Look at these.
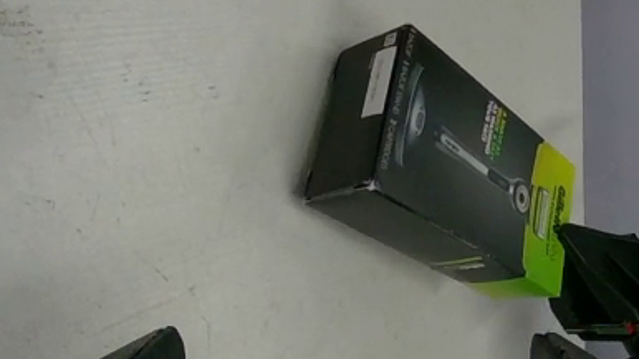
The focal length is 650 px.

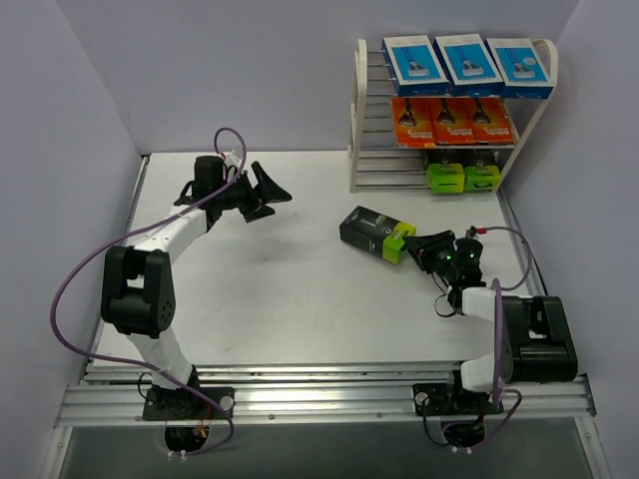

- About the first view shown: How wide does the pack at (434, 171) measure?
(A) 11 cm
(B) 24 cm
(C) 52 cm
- (A) 11 cm
